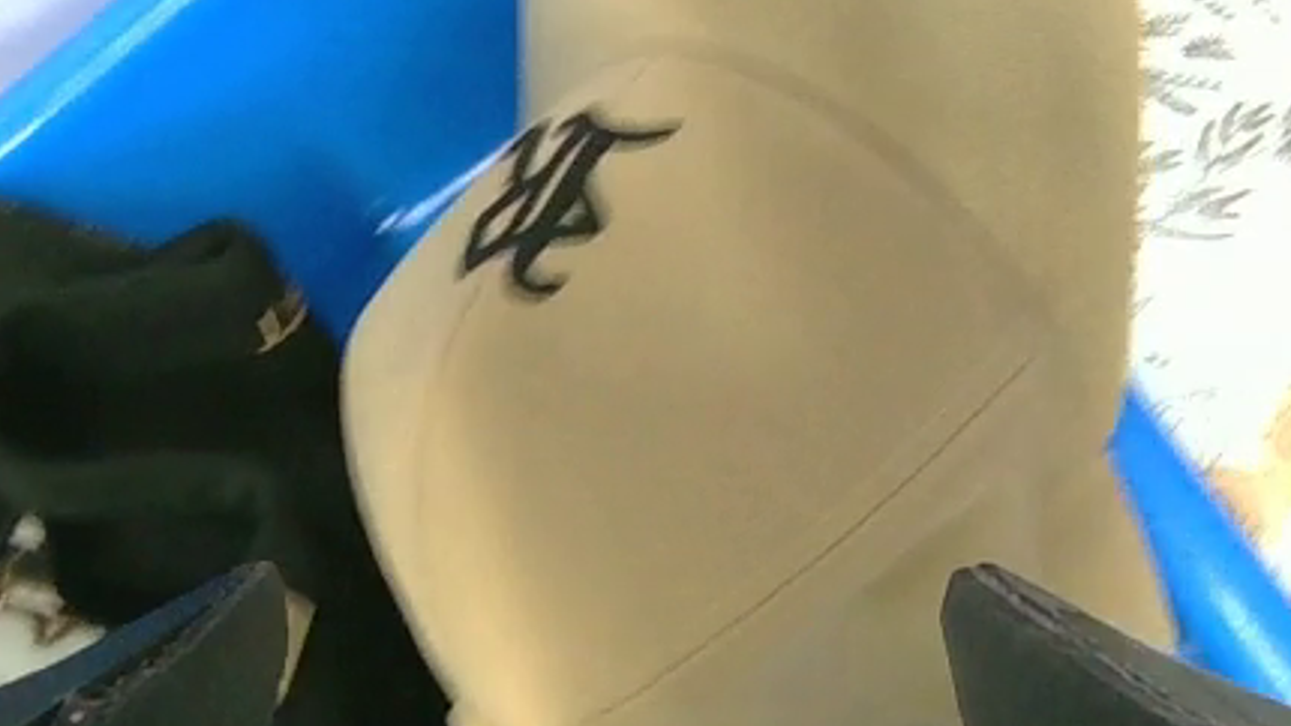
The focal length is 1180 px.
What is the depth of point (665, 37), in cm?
21.6
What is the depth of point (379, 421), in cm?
24.5
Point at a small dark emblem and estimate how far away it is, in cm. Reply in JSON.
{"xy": [544, 205], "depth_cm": 22.3}
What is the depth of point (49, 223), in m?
0.290
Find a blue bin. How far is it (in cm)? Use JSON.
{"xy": [304, 70], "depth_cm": 31.8}
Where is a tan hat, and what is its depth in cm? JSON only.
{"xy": [761, 352], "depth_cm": 19.6}
